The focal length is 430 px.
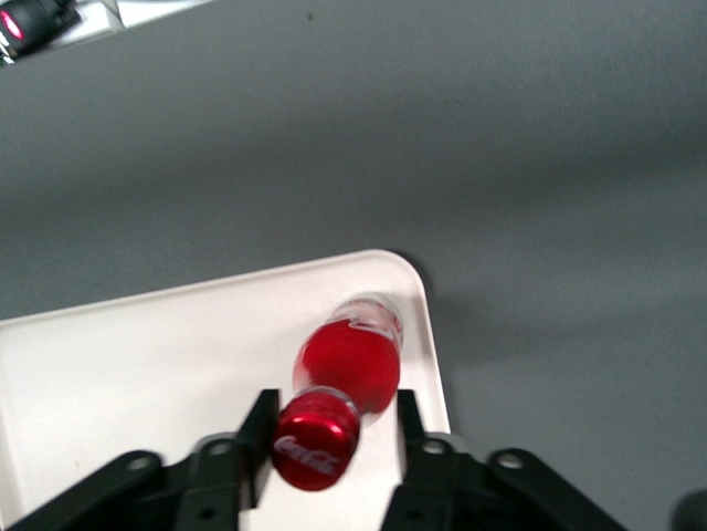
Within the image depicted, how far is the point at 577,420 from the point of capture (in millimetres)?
296

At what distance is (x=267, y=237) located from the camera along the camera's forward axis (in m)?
0.314

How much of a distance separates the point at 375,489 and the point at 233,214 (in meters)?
0.230

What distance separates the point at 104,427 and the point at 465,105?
371mm

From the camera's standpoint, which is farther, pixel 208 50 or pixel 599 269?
pixel 208 50

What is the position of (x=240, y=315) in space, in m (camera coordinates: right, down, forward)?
(-0.089, 0.037, 0.320)

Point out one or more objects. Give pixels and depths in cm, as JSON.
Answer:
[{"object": "coke bottle", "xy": [344, 376], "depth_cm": 15.6}, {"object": "tray", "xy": [144, 354], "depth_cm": 33.1}]

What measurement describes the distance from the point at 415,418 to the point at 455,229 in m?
0.192

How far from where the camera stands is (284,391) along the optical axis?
319 mm

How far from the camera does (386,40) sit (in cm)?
29.5

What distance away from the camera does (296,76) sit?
30.4 cm

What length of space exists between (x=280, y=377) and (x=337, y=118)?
0.194m

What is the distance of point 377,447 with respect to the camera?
313mm

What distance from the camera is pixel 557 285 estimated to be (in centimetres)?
29.2

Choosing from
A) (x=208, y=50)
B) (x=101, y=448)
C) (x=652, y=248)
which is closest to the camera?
(x=652, y=248)

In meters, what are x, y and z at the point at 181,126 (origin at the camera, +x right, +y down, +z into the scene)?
(-0.132, -0.104, 0.316)

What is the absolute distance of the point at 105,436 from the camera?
340 mm

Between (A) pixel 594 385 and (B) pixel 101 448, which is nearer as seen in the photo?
(A) pixel 594 385
